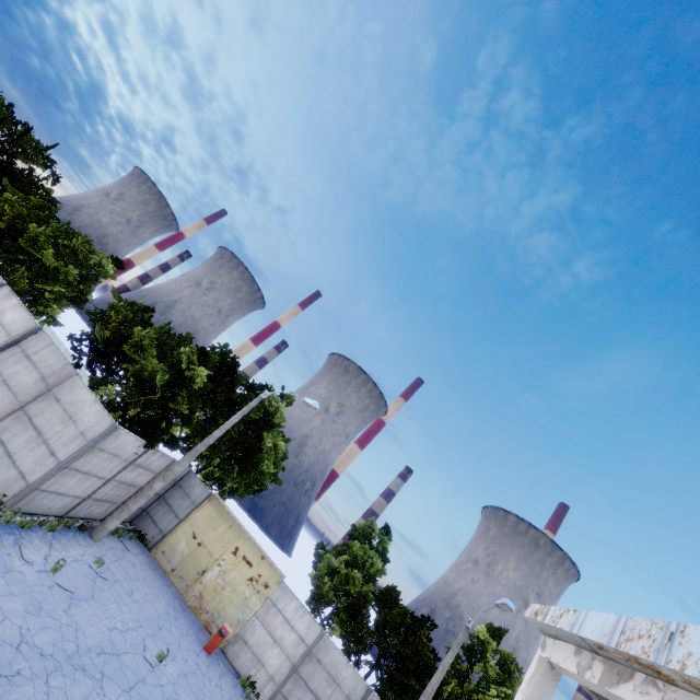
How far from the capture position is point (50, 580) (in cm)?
1028

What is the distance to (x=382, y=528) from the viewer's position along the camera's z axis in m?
32.4

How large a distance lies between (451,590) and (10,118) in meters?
101

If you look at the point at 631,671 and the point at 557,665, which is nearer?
the point at 631,671

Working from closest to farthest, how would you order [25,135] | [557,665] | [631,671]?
[631,671], [557,665], [25,135]

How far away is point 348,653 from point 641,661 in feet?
64.5

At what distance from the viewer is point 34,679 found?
7605 mm

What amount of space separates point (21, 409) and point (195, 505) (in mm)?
9698

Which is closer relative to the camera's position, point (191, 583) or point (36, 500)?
point (36, 500)

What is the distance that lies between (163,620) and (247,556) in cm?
461

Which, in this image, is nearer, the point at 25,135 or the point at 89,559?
the point at 89,559

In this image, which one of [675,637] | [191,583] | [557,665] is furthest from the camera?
[191,583]

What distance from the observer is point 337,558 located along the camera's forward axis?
30094 millimetres

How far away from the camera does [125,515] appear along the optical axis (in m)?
14.4

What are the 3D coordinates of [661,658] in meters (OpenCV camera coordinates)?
(3.91, 3.89, 4.40)

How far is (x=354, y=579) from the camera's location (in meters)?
24.6

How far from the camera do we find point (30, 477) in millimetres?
11102

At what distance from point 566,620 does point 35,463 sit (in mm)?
14919

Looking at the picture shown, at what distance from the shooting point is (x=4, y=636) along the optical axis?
778 cm

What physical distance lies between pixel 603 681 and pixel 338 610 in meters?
22.4

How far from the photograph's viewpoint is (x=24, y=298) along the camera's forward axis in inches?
656

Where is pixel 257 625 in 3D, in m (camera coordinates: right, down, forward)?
(-4.40, 13.10, 16.67)

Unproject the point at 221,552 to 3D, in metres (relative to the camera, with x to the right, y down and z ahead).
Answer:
(-6.57, 10.38, 17.91)
